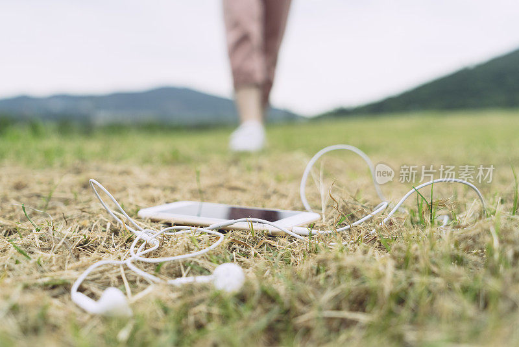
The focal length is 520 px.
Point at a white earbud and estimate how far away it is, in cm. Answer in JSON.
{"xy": [104, 303], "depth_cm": 27.2}
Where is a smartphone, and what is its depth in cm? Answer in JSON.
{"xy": [226, 213], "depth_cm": 40.9}
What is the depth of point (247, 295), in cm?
29.0
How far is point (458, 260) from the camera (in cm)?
31.3
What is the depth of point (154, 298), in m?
0.289
